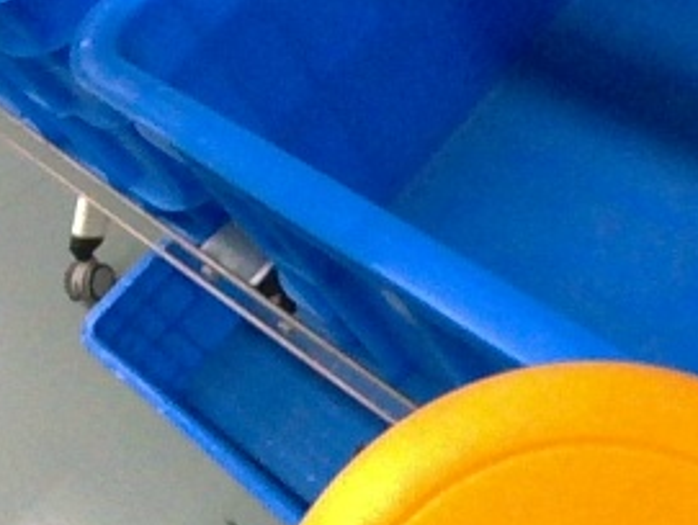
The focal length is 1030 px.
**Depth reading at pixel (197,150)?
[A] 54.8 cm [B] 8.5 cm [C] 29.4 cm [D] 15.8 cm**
C

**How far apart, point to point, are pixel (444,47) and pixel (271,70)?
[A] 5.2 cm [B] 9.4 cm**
B

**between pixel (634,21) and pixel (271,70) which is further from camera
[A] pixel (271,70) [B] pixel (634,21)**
B

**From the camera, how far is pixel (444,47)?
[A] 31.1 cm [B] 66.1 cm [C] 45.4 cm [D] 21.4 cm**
C

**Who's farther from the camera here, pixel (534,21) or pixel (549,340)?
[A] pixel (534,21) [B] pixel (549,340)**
A

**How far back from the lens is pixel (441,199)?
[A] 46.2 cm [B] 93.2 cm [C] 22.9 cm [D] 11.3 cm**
A

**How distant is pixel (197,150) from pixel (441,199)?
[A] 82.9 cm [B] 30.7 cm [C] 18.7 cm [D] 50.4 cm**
C

